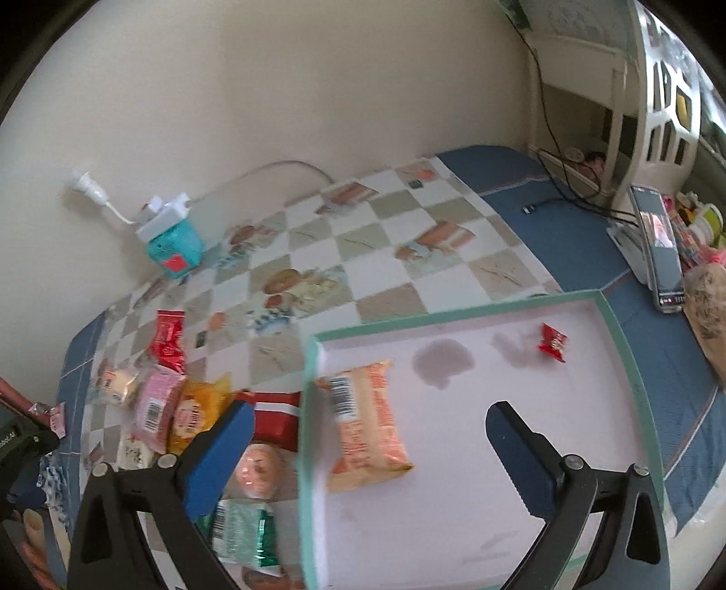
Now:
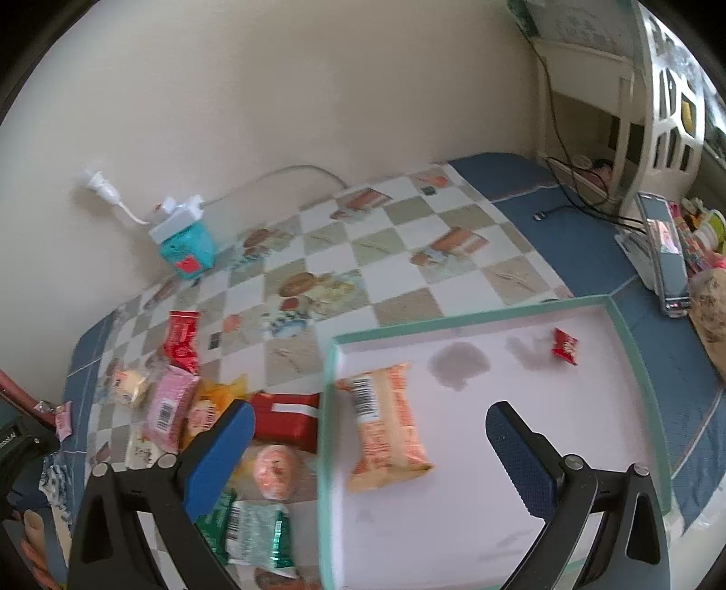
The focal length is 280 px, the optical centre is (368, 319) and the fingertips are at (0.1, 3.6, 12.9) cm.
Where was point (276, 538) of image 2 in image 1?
[260, 537]
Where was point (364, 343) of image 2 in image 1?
[345, 340]
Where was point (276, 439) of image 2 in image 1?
[258, 438]
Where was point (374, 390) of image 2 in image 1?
[353, 389]
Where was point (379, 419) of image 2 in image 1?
[358, 419]
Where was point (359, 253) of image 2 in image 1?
[343, 248]
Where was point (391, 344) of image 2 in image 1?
[373, 341]
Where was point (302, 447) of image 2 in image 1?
[285, 446]
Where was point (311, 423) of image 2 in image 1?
[293, 422]
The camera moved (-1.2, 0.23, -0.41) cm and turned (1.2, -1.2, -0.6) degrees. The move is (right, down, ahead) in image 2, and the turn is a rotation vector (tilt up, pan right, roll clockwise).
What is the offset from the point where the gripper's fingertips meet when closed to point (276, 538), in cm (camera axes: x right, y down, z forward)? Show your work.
In image 1: (260, 537)
Lens distortion: too large to triangulate
Depth by eye ≈ 16.3 cm
Right of the camera ≈ -7.3 cm
Down from the camera ≈ 17.4 cm
Offset = (right, down, depth) − fingertips = (-7.3, 17.4, 16.3) − (0.1, 3.6, 12.9) = (-7.4, 13.8, 3.4) cm
Between the fingers? no
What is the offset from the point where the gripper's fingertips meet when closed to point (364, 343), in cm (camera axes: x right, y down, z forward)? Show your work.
In image 1: (345, 340)
Lens distortion: small
Corrected for the turn = (345, 340) rotated by (-1.2, 1.2, 0.6) degrees = (351, 346)
Shift in x = 351 − 364 = -13 px
Pixels from centre = 351 − 368 = -17 px
Depth = (focal length × move right − pixels from centre × move ahead) ÷ shift = (280 × (-1.2) − (-17) × (-0.41)) ÷ (-13) = (-336 − 6.97) ÷ (-13) = -342.97 ÷ (-13) = 26.4 cm
Right of the camera = (x − centre x) × depth ÷ focal length = (364 − 368) × 26.4 ÷ 280 = -0.4 cm
Down from the camera = (y − centre y) × depth ÷ focal length = (343 − 319) × 26.4 ÷ 280 = 2.3 cm
Offset = (right, down, depth) − fingertips = (-0.4, 2.3, 26.4) − (0.1, 3.6, 12.9) = (-0.5, -1.3, 13.5) cm
Between the fingers? no
